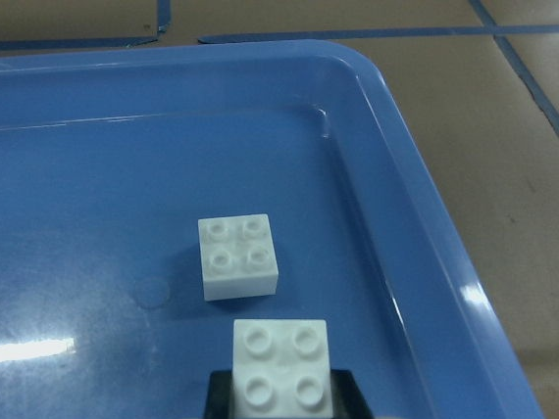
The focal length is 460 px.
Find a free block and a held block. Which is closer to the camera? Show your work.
Free block: at (237, 256), depth ≈ 19.5 cm
Held block: at (281, 367), depth ≈ 14.6 cm
Comparison: 14.6 < 19.5
Closer to the camera: held block
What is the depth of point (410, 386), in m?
0.187
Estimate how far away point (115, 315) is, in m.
0.200
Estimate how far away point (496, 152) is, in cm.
26.6
